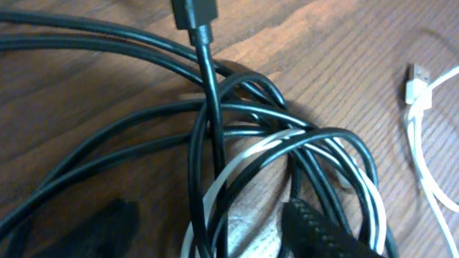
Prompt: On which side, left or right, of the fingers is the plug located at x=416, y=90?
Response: right

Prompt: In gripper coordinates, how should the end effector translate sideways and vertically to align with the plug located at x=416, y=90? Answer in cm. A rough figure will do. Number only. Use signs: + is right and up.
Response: (13, 2)

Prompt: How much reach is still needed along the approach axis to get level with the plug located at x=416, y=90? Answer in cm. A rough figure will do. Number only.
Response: 8

